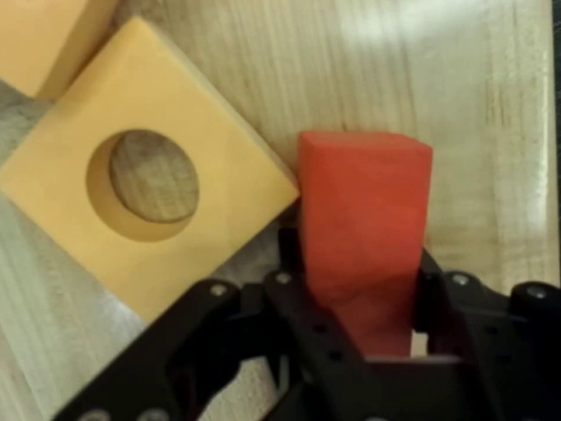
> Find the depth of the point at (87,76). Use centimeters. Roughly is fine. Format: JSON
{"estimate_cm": 13}
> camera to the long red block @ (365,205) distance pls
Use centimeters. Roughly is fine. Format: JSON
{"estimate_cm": 13}
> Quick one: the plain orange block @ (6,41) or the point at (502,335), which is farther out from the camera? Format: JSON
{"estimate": "plain orange block @ (6,41)"}
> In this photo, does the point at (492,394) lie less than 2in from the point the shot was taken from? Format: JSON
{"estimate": false}
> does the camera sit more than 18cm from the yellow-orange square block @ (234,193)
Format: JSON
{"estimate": false}
